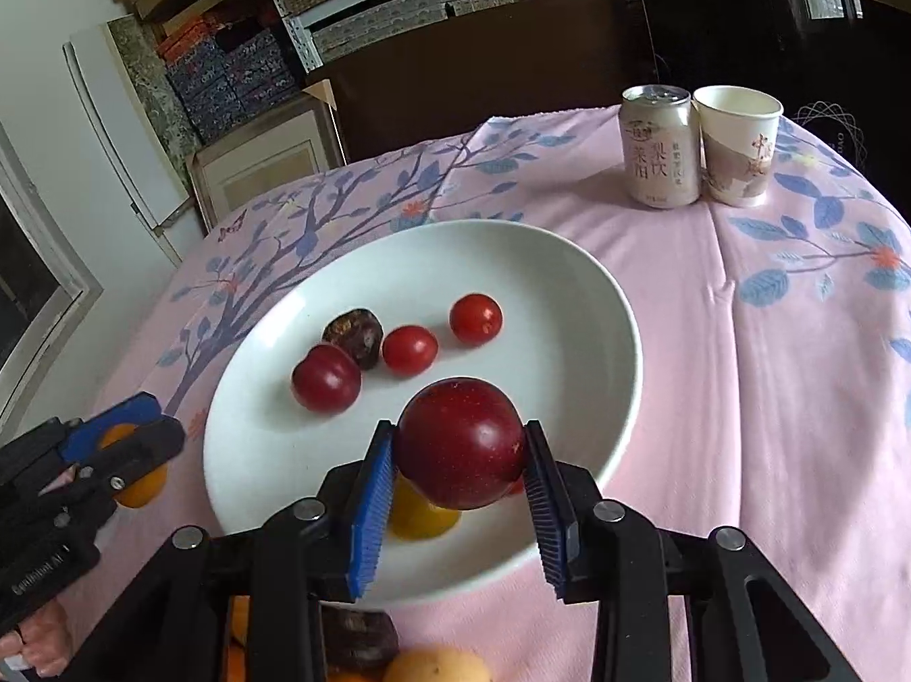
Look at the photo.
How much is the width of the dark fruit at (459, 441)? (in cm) 3.5 centimetres
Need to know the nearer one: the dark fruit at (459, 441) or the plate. The dark fruit
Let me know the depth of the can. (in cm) 24.5 centimetres
